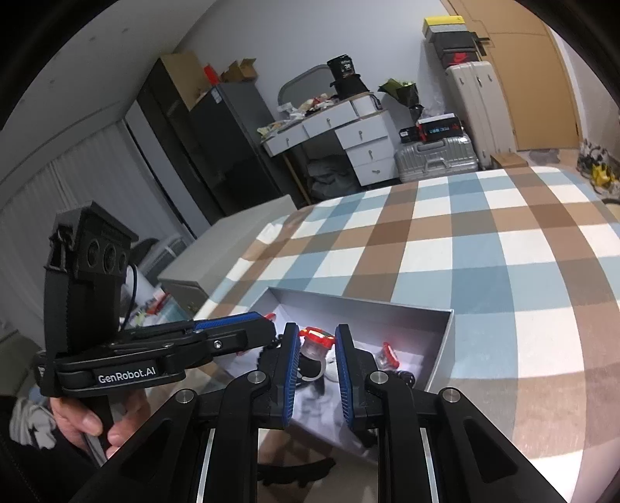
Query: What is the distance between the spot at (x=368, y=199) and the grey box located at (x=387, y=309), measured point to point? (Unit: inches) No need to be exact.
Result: 15
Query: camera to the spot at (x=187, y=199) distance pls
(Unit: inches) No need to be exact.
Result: 101
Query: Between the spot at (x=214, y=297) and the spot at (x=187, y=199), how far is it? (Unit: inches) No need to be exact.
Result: 108
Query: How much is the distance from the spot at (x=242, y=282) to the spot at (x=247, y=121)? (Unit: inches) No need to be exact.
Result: 72
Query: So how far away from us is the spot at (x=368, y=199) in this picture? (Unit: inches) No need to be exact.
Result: 19
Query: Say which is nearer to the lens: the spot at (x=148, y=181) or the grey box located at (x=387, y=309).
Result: grey box located at (x=387, y=309)
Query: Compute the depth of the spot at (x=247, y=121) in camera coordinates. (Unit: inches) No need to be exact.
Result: 66
